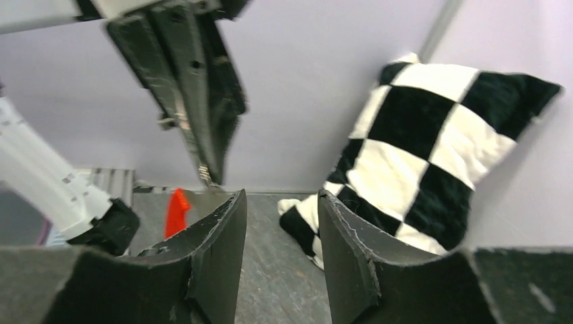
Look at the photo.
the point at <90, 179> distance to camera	66.3 cm.
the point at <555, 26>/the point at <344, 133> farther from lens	The point at <344, 133>.
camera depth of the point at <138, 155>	72.4 cm.
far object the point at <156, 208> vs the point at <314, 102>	The point at <314, 102>.
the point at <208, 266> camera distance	6.8 cm.
